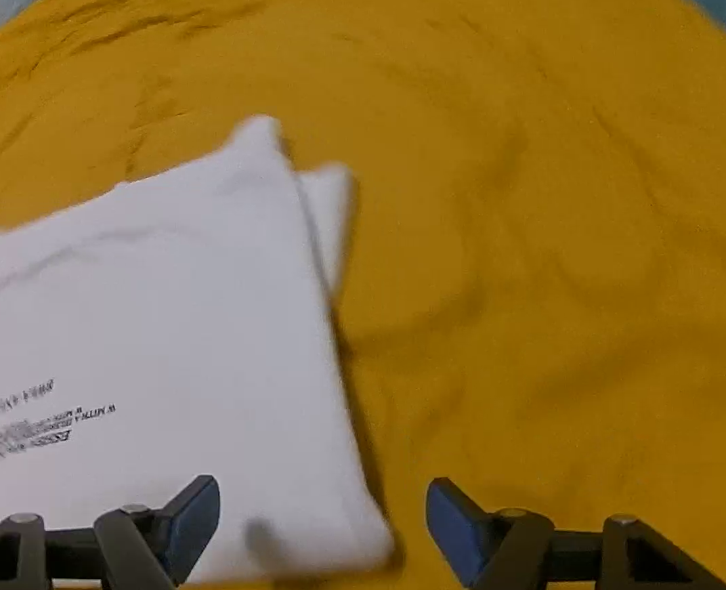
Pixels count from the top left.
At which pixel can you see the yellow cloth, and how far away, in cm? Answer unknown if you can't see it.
602,250, 25.5 centimeters
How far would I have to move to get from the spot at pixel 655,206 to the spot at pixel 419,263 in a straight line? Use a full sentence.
The 3D distance between the spot at pixel 655,206 and the spot at pixel 419,263 comes to 15.4 centimeters.
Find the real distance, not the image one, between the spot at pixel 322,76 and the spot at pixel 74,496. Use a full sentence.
The spot at pixel 322,76 and the spot at pixel 74,496 are 38.8 centimeters apart.
